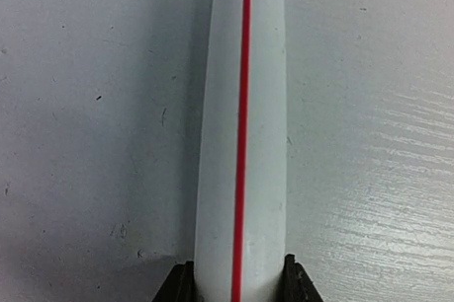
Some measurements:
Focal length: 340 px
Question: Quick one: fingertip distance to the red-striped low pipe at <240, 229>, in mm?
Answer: 18 mm

